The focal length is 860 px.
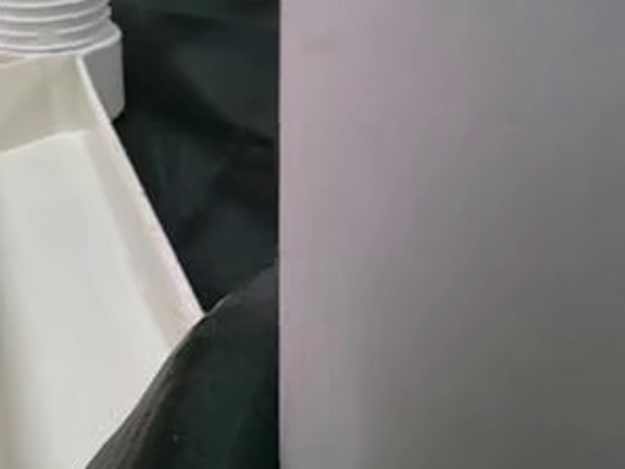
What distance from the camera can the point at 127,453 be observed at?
0.204 ft

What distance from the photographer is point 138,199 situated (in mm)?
247

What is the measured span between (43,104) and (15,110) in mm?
10

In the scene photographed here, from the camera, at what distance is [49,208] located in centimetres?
28.6

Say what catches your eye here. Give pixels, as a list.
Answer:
- leg (579, 182)

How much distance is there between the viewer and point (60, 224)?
0.278 m

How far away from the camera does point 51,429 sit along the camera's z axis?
202 mm

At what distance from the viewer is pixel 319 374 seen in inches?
2.23

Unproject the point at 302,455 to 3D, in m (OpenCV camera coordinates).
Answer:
(-0.001, 0.015, 0.060)

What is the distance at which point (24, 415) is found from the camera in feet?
0.676

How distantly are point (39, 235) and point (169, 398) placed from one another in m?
0.219

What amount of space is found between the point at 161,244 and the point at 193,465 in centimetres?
16.9

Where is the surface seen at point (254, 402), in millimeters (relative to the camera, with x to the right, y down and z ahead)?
(-4, 12, 64)

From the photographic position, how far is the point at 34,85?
0.329m
